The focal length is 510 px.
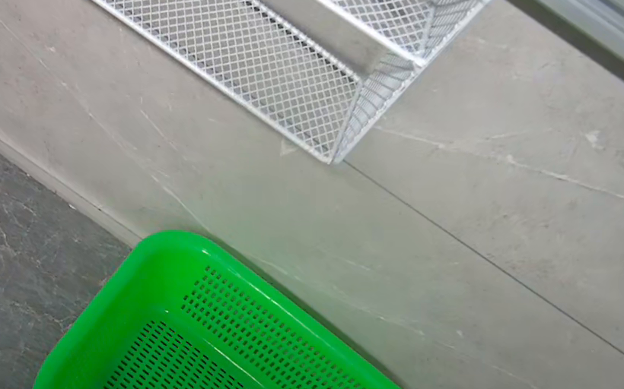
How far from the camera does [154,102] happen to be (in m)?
0.487

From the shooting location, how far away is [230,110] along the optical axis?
476 millimetres

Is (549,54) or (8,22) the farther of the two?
(8,22)

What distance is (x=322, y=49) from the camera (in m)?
0.431

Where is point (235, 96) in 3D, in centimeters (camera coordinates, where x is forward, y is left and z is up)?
(34.2, 5.3, 6.0)

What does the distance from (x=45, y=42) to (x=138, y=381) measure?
12.99 inches

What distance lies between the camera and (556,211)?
0.474 m

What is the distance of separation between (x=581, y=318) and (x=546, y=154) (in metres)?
0.161

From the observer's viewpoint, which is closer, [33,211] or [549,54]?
[549,54]

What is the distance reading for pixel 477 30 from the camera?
1.350 ft

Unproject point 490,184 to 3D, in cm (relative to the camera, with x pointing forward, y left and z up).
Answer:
(47.1, -13.2, 0.4)

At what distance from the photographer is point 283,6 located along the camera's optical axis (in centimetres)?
42.4

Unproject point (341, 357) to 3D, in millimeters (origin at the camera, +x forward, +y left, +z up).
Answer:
(520, -24, -151)

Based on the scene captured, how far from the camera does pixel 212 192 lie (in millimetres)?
529

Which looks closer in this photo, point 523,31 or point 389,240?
point 523,31

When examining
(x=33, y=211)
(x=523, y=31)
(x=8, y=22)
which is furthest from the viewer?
(x=33, y=211)

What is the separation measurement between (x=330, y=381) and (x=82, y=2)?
1.372 ft

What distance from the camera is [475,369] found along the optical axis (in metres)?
0.584

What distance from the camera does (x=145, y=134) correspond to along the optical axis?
0.507 metres

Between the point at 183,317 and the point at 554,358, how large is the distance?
0.356 m

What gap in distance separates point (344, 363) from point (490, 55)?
27.9cm

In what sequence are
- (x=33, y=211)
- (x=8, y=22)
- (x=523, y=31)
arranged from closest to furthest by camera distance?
1. (x=523, y=31)
2. (x=8, y=22)
3. (x=33, y=211)

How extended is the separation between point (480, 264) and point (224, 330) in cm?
24.6
